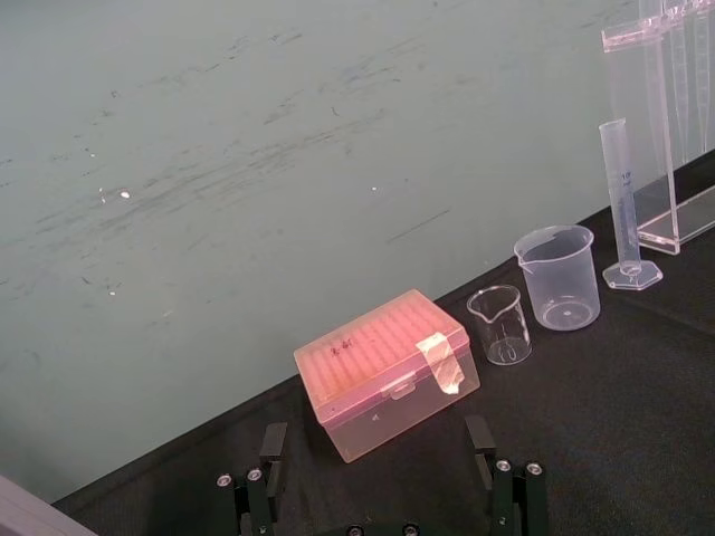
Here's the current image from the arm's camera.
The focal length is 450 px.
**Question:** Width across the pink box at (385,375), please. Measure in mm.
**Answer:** Something like 120 mm.

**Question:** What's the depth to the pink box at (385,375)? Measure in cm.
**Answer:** The camera is 31.2 cm from the pink box at (385,375).

